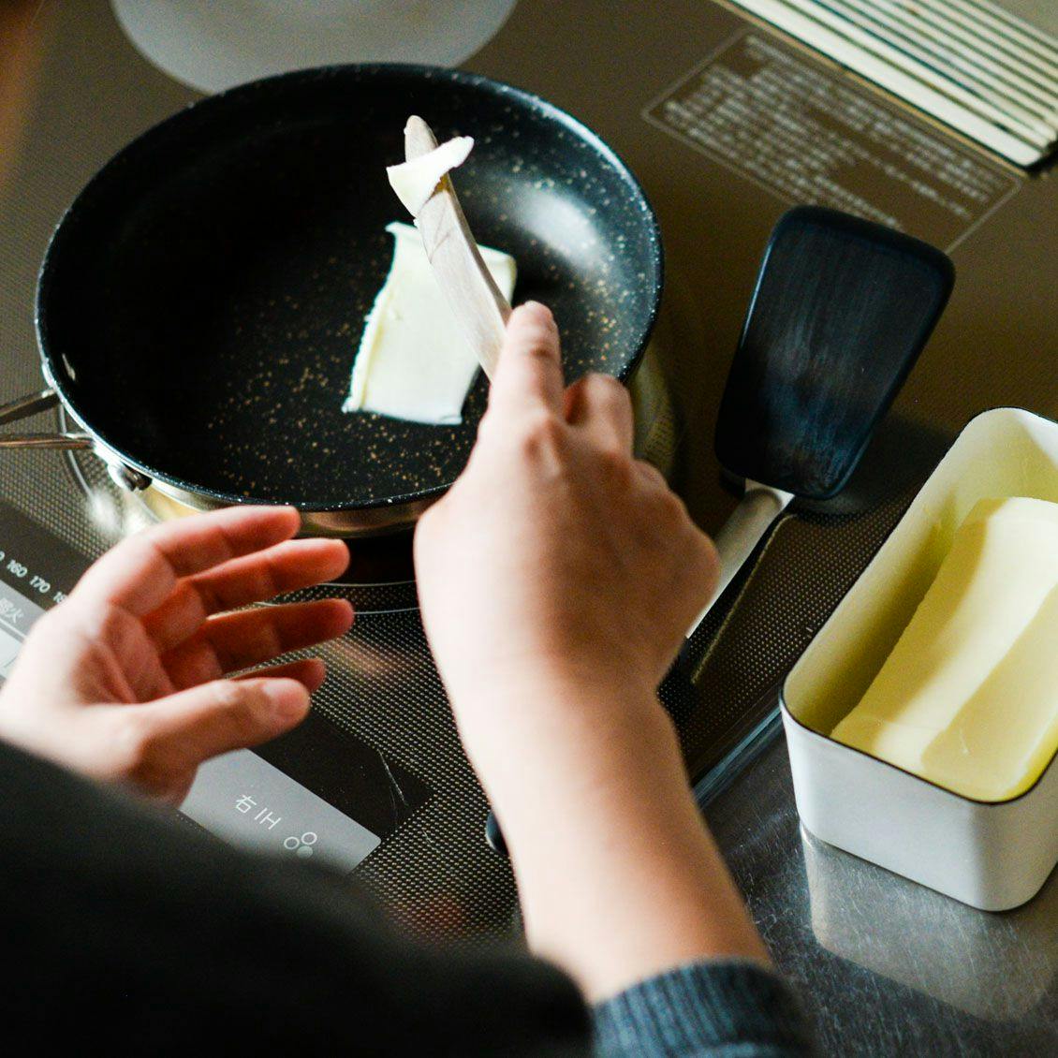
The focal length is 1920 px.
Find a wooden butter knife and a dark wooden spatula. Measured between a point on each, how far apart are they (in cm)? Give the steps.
Wooden butter knife: at (457, 258), depth: about 60.1 cm
Dark wooden spatula: at (819, 365), depth: about 63.2 cm
Difference across the image: about 12.2 cm
Depth difference = 63.2 - 60.1 = 3.1 cm
Total distance = sqrt(difference across the image^2 + depth difference^2) = sqrt(12.2^2 + 3.1^2) = 12.6 cm
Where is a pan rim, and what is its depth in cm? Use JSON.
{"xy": [326, 75], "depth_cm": 75.4}
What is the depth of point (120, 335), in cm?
72.7
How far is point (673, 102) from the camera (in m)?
0.787
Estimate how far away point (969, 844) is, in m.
0.533
